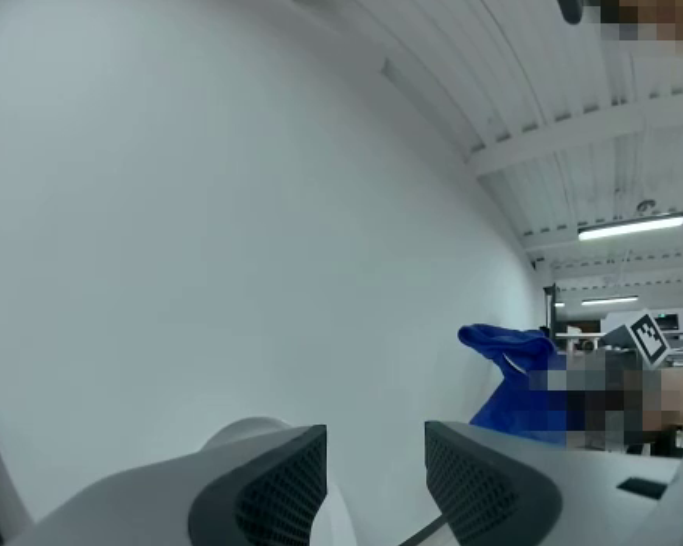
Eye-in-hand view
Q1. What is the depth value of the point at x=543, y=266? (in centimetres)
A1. 320.6 centimetres

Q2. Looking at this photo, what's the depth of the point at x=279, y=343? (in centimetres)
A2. 56.3 centimetres

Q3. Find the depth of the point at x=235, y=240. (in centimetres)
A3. 57.3 centimetres

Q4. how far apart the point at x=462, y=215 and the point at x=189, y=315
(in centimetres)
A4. 164.3 centimetres

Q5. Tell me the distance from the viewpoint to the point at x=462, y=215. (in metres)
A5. 1.512 metres

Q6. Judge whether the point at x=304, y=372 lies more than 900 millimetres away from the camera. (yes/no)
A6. no

